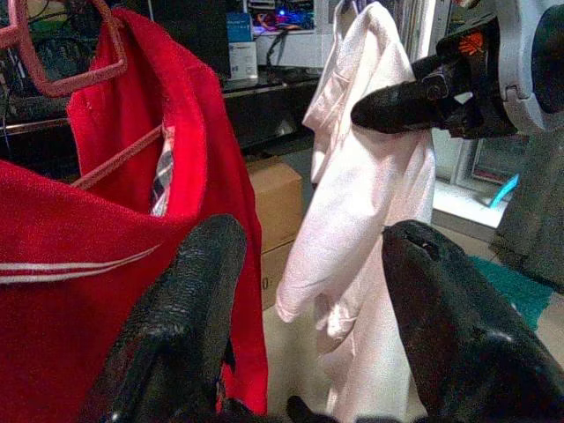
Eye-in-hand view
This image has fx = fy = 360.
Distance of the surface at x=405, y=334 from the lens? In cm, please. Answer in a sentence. As far as I can tell, the surface at x=405, y=334 is 8.7cm from the camera.
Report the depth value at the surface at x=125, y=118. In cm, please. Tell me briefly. The surface at x=125, y=118 lies at roughly 28.0cm from the camera.
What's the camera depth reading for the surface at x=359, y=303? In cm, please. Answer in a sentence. The range from the camera to the surface at x=359, y=303 is 34.3cm.
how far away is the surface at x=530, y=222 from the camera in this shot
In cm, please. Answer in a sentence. Along the camera's viewing axis, the surface at x=530, y=222 is 106.8cm out.
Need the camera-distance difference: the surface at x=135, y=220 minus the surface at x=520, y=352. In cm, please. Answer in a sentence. Taking the surface at x=520, y=352 as the reference, the surface at x=135, y=220 is farther away by 13.0cm.
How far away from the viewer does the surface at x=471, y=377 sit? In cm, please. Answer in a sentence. In this image, the depth of the surface at x=471, y=377 is roughly 6.2cm.
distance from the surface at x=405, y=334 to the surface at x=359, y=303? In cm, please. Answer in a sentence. From the surface at x=405, y=334 to the surface at x=359, y=303 it is 26.5cm.
